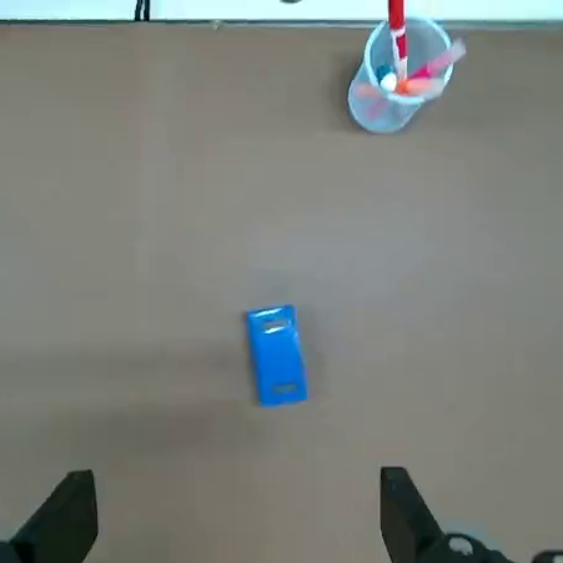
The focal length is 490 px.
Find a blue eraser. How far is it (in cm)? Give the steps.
Pixel: (274, 331)
Edge pixels: (270, 308), (284, 403)
Size in the image = √((284 - 270)² + (403 - 308)²) = 96 px
Physical size ≈ 10.7 cm
Depth = focal length · physical size / size in the image = 490 · 10.7 / 96 = 54.6 cm
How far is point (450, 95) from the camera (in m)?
0.57
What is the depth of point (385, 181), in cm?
57.4
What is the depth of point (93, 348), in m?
0.57
